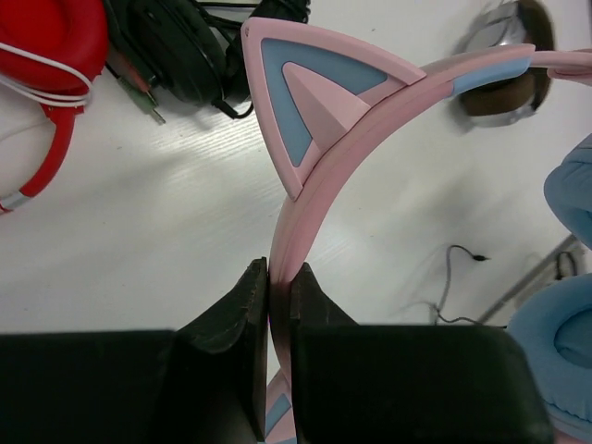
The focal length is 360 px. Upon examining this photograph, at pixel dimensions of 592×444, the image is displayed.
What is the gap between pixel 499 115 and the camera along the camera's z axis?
0.429 meters

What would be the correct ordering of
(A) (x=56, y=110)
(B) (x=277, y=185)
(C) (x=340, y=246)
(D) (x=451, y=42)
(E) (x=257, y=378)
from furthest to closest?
(D) (x=451, y=42), (C) (x=340, y=246), (B) (x=277, y=185), (A) (x=56, y=110), (E) (x=257, y=378)

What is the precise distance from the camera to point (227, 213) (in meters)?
0.340

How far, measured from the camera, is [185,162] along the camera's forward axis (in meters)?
0.318

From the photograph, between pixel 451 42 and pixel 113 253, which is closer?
pixel 113 253

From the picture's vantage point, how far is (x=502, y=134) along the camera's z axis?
0.517m

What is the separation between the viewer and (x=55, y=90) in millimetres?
240

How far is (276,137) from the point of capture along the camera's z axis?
0.351 feet

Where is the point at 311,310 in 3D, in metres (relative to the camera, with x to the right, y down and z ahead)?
(0.003, 0.022, 0.090)

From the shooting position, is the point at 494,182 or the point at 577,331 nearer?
the point at 577,331

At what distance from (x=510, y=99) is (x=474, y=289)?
0.870 ft

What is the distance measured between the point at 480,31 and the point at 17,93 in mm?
482

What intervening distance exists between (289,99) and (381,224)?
0.344 m

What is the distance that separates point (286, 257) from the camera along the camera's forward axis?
118 mm

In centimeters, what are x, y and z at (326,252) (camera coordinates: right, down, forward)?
(2.9, 3.3, 39.7)

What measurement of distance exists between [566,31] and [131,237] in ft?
2.273

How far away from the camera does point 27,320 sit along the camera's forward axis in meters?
0.275
